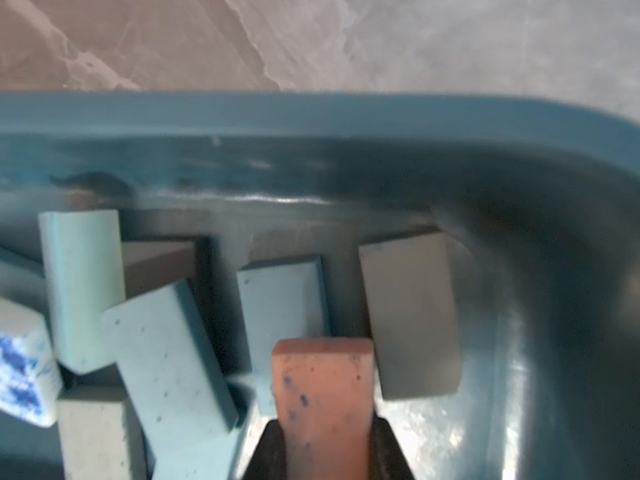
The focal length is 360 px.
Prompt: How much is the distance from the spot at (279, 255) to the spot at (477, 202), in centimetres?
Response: 6.0 centimetres.

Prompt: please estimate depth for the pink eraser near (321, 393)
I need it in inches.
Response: 3.5 inches.

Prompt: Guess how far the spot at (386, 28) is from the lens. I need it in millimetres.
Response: 105 millimetres.

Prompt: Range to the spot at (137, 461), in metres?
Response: 0.131 metres.

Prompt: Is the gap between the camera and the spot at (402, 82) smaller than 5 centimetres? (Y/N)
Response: N.

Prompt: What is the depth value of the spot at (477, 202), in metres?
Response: 0.098 metres.

